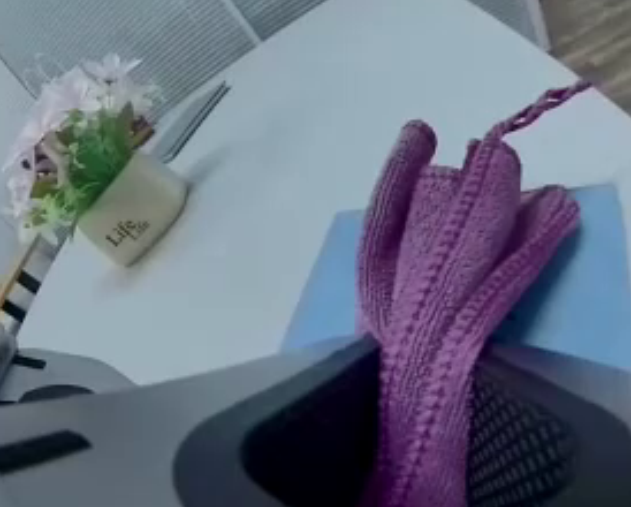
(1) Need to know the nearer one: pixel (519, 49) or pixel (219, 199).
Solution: pixel (519, 49)
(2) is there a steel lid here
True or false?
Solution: false
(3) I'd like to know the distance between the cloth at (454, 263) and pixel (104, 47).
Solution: around 1.793 m
